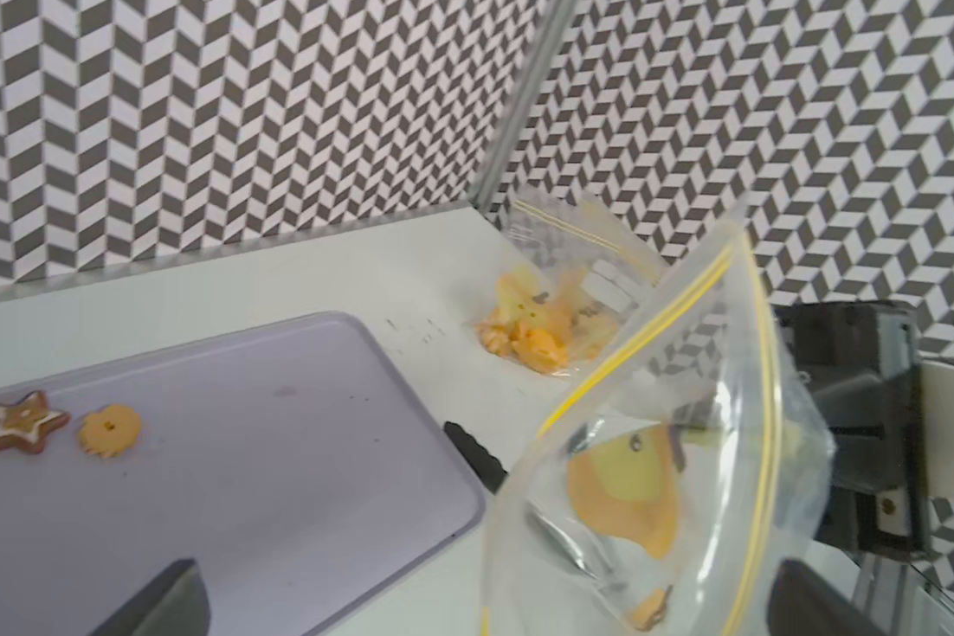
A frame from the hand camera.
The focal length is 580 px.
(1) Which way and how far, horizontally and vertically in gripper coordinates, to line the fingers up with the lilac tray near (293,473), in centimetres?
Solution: 13.7 to the left / 30.4 down
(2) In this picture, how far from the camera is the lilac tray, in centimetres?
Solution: 49.9
